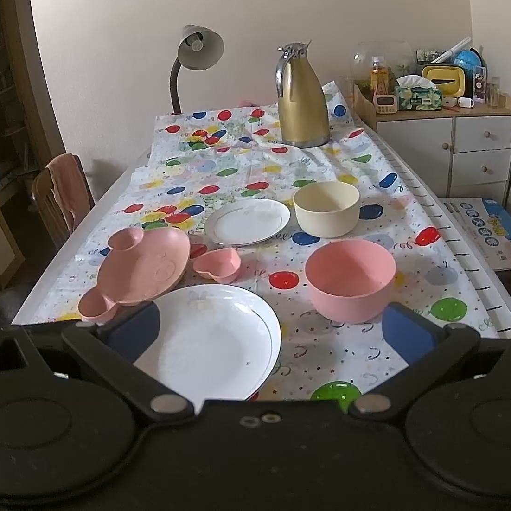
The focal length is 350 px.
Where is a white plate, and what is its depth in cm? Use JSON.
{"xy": [247, 220], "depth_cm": 63.8}
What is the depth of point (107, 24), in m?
1.103
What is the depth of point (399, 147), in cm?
107.6
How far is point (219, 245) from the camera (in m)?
0.587
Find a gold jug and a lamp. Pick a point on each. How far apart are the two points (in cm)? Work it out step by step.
Gold jug: pixel (303, 112), depth ≈ 89.7 cm
Lamp: pixel (201, 47), depth ≈ 93.5 cm
Offset across the image ≈ 38.1 cm
Depth offset = 93.5 − 89.7 = 3.8 cm
Straight-line distance = √(offset across the image² + depth offset²) = √(38.1² + 3.8²) = 38.3 cm
